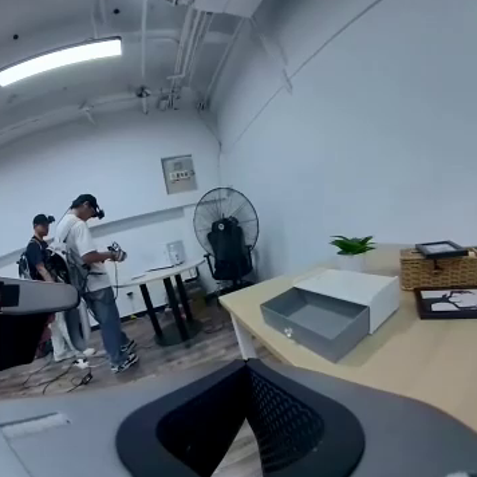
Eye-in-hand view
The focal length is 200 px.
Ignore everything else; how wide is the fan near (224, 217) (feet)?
2.2ft
